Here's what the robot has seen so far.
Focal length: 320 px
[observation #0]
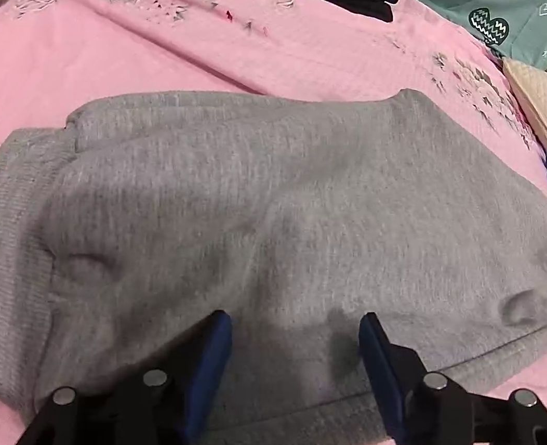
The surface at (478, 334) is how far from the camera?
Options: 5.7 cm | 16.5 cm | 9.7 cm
16.5 cm

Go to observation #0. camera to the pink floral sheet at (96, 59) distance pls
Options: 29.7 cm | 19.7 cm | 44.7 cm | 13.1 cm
19.7 cm

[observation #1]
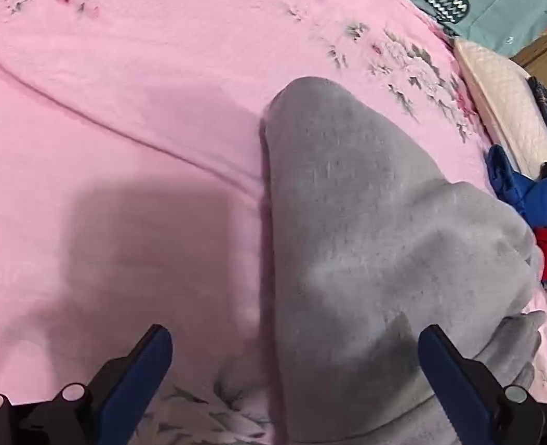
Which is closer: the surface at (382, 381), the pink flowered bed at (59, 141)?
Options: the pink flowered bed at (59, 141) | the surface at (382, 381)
the surface at (382, 381)

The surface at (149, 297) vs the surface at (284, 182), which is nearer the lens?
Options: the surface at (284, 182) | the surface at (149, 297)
the surface at (149, 297)

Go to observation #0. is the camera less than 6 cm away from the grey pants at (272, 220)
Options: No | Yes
No

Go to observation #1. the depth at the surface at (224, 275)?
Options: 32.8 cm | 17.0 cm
17.0 cm

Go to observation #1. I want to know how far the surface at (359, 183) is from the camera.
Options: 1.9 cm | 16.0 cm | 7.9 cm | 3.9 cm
16.0 cm

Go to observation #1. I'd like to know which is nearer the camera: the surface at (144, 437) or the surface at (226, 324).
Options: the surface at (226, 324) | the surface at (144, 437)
the surface at (144, 437)

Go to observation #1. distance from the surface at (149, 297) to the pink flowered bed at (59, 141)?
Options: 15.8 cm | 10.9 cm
10.9 cm

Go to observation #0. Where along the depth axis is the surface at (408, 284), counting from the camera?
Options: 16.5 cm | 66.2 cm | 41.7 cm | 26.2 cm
16.5 cm

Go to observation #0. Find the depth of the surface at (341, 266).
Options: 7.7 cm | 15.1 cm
15.1 cm

